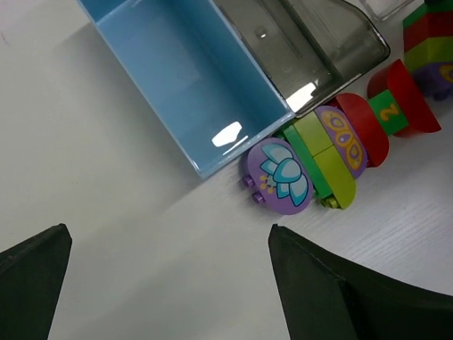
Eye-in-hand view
how much further does the gripper need to advance to be level with the blue bin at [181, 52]
Tell me briefly.
Answer:
Close to 20.0 cm.
